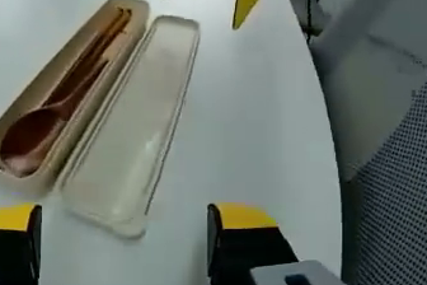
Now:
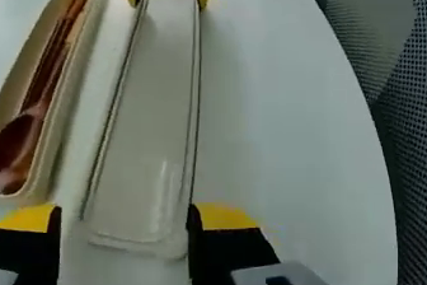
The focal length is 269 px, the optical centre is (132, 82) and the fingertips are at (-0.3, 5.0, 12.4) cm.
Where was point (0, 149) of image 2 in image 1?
[17, 136]
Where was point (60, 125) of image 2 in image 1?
[77, 132]
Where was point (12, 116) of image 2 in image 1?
[34, 107]
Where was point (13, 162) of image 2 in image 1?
[30, 151]
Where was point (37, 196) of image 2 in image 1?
[40, 187]
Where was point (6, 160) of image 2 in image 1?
[23, 149]
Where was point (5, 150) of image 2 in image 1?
[23, 138]
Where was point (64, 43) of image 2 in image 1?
[99, 57]
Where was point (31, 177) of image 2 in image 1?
[41, 169]
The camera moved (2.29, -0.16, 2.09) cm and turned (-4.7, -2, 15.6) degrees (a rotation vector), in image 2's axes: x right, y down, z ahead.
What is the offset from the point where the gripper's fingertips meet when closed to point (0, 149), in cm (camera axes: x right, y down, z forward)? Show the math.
Same point in image 1: (17, 136)
Lens distortion: too large to triangulate
Estimated depth ~ 14.8 cm
Right of the camera ~ -8.1 cm
Down from the camera ~ 4.1 cm
From the fingertips = (right, down, depth) - fingertips = (-8.1, 4.1, 14.8) - (-0.3, 5.0, 12.4) = (-7.8, -0.9, 2.4) cm
Between the fingers? no
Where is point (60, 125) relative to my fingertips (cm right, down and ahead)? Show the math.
Same point in image 1: (77, 132)
Lens distortion: small
With the camera's turn undone = (77, 132) rotated by (4.7, 2, -15.6) degrees = (99, 121)
Disparity in x = 99 - 60 = 39 px
Pixels from centre = 99 - 132 = -33 px
Depth = (focal length * move right - pixels from centre * move ahead) / disparity = (269 * 2.29 - (-33) * 2.09) / 39 = (616.01 - (-68.97)) / 39 = 684.98 / 39 = 17.6 cm
Right of the camera ~ -4.9 cm
Down from the camera ~ 2.9 cm
From the fingertips = (right, down, depth) - fingertips = (-4.9, 2.9, 17.6) - (-0.3, 5.0, 12.4) = (-4.6, -2.1, 5.2) cm
Between the fingers? no
